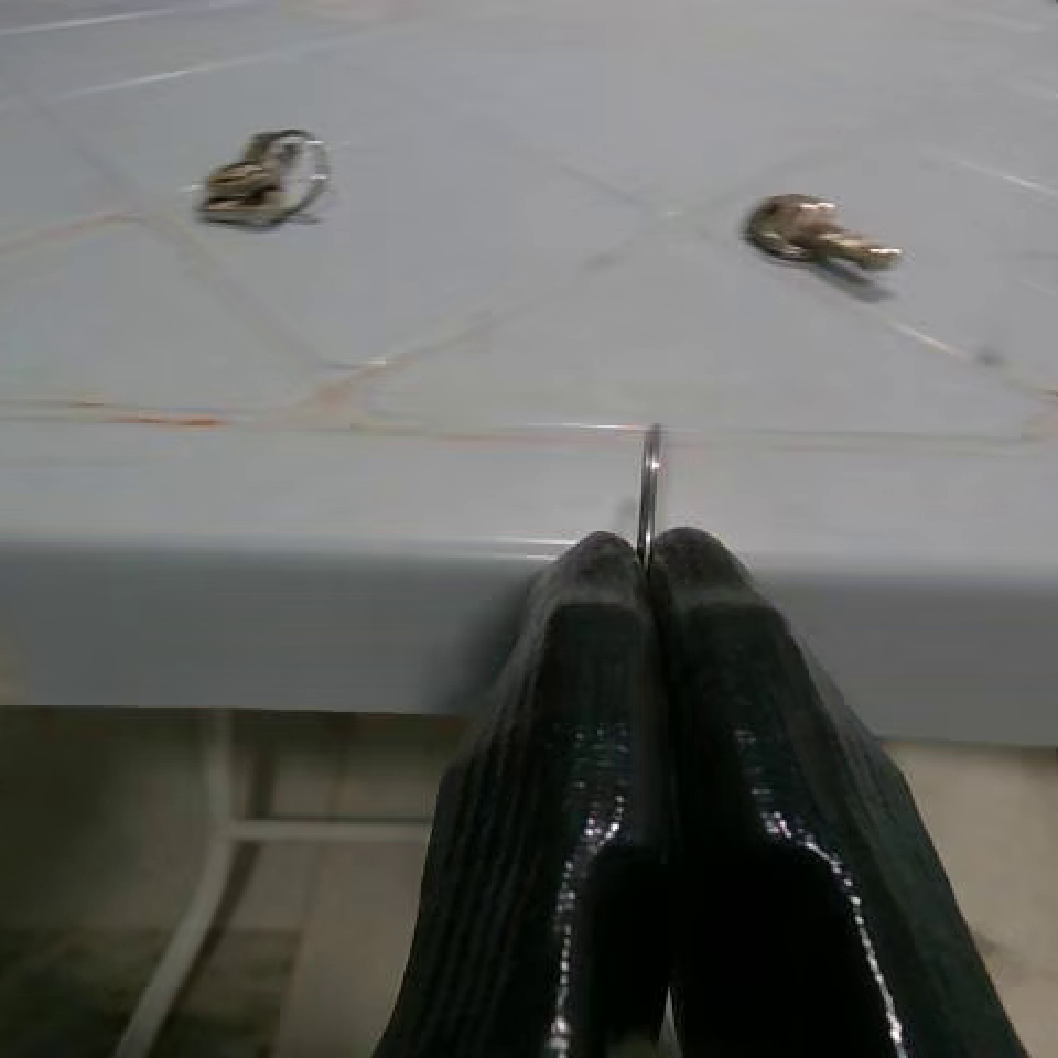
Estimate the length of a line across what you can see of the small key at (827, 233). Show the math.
Actual span ~ 3.1 cm
Edge pixels: (747, 219), (877, 242)
Span in the image = sqrt((877 - 747)**2 + (242 - 219)**2) = 132 px
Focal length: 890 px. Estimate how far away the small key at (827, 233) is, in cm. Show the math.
Distance = focal length * actual span / span in the image = 890 * 3.1 / 132 = 20.9 cm
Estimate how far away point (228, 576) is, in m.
0.121
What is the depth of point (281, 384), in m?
0.153
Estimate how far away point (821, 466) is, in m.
0.141
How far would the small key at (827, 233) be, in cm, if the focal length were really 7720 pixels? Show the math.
Distance = focal length * actual span / span in the image = 7720 * 3.1 / 132 = 181.3 cm
